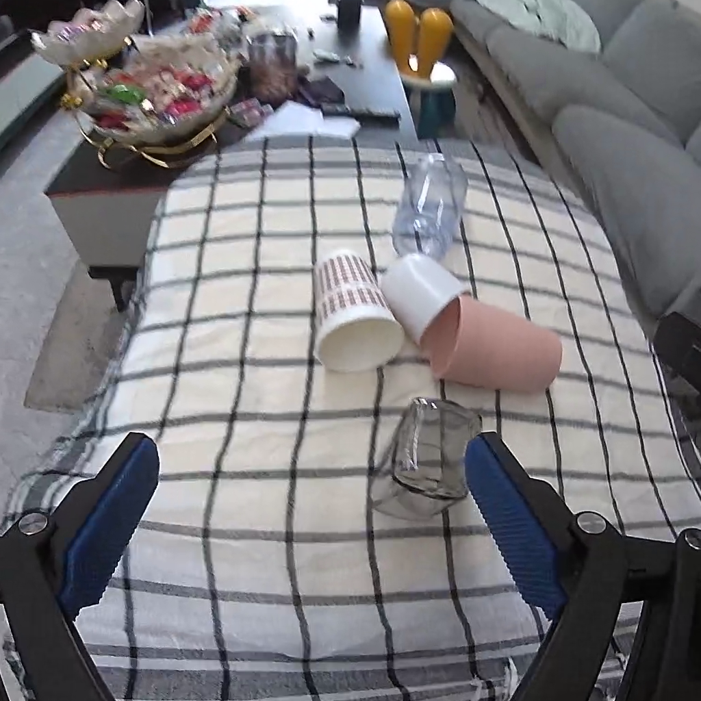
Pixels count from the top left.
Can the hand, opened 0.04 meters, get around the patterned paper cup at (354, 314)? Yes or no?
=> no
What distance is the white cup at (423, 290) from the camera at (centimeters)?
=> Somewhere near 34.1 centimeters.
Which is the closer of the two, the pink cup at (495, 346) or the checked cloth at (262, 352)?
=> The pink cup is closer to the camera.
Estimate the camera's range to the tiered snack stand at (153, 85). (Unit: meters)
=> About 0.656 meters.
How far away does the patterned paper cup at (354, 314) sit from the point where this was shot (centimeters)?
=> Roughly 31.4 centimeters from the viewpoint.
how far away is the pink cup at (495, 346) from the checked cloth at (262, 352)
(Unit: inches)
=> I'd say 7.8 inches.
